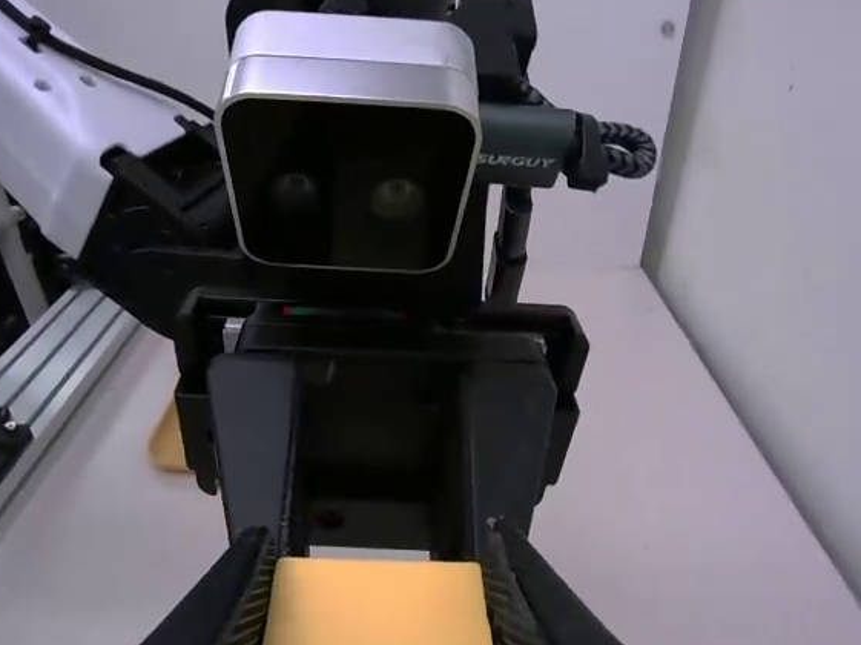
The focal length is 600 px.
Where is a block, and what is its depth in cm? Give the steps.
Position in the image: (379, 627)
Endpoints: (266, 627), (488, 627)
Span in pixels = 488 − 266 = 222 px
Physical span ≈ 3.1 cm
Distance = focal length × physical span ÷ span in pixels = 600 × 3.1 ÷ 222 = 8.4 cm
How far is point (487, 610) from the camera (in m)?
0.087
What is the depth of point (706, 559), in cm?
45.8
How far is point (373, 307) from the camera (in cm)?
15.4
